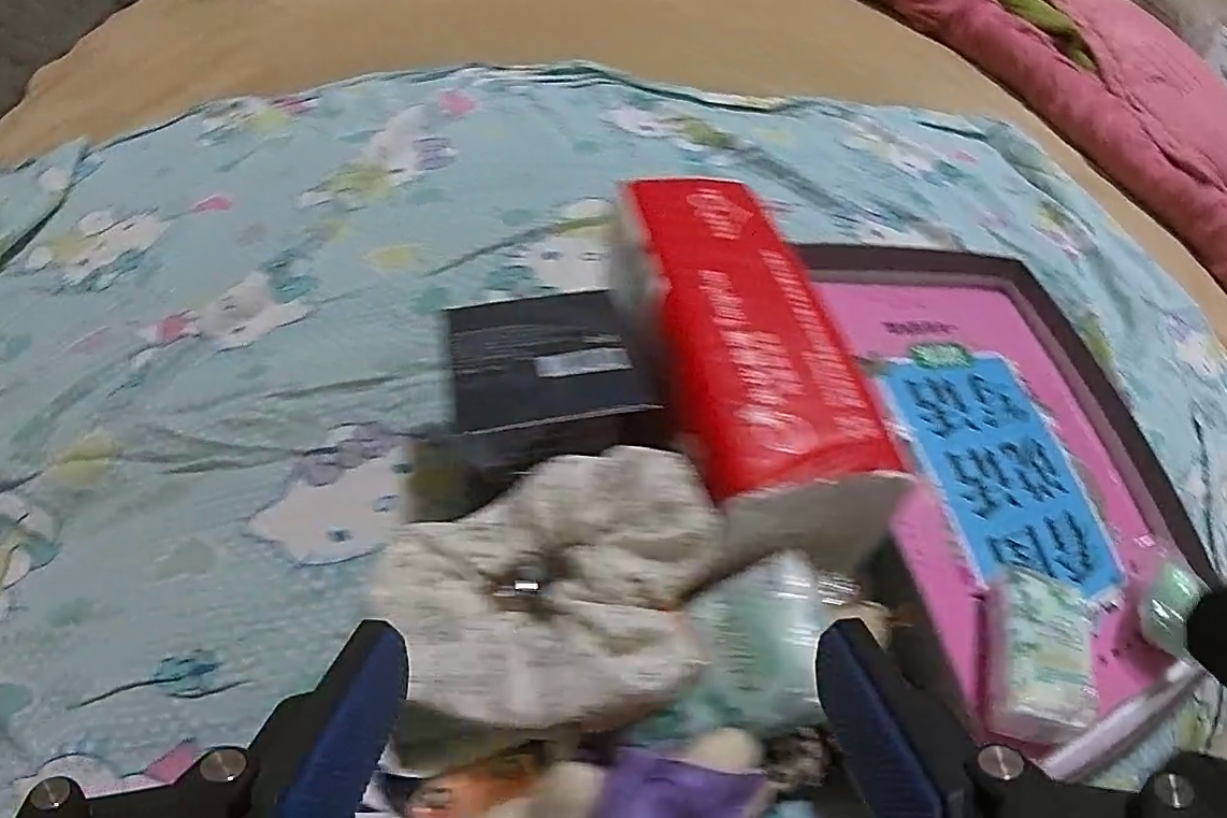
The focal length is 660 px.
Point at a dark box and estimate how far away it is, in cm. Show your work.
Pixel: (543, 374)
Edge pixels: (453, 409), (627, 353)
Apparent size = sqrt((627 - 453)**2 + (409 - 353)**2) = 183 px
Real size ~ 6.9 cm
Distance = focal length * real size / apparent size = 660 * 6.9 / 183 = 24.9 cm
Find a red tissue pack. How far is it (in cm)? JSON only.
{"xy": [775, 413], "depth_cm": 21.2}
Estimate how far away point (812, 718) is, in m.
0.179
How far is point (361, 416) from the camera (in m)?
0.301
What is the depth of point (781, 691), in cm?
17.8
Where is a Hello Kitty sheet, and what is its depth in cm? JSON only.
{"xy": [125, 388], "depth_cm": 28.0}
